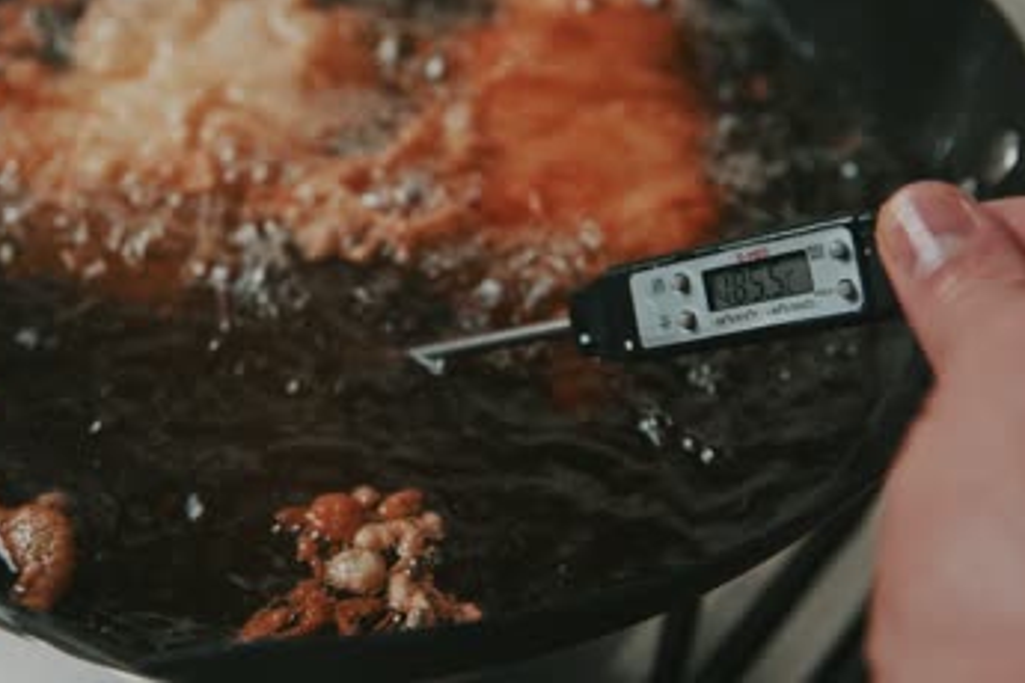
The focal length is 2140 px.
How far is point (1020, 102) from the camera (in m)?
0.520
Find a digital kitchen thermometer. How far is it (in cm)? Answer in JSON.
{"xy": [714, 298], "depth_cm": 42.2}
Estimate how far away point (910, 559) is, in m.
0.340
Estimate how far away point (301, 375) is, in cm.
51.2
